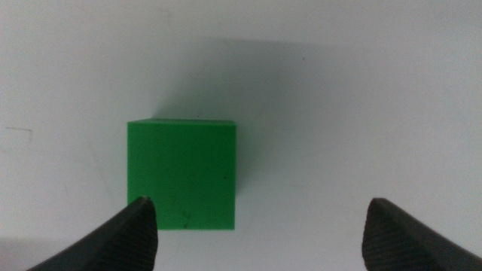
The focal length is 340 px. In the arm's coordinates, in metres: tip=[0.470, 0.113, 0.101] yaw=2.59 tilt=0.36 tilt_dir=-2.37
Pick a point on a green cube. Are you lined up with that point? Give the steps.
Green cube: pixel (181, 150)
Going straight down, the gripper lands at: (237, 189)
Offset right in the picture ≈ -0.029 m
Offset up in the picture ≈ 0.027 m
Picture right, in the arm's axes = (cos(yaw), sin(yaw)) = (cos(2.59), sin(2.59)) = (-0.852, 0.524)
Picture up, in the arm's axes = (-sin(yaw), cos(yaw)) = (-0.524, -0.852)
Move = offset right * picture right + offset up * picture up = -0.029 * (-0.852, 0.524) + 0.027 * (-0.524, -0.852) = (0.011, -0.038) m
Goal = tip + move = (0.470, 0.113) + (0.011, -0.038) = (0.481, 0.075) m
Length of the move = sqrt(0.011^2 + (-0.038)^2) = 0.040 m
Lined up (within 0.02 m)? 0.040 >= 0.02, so no
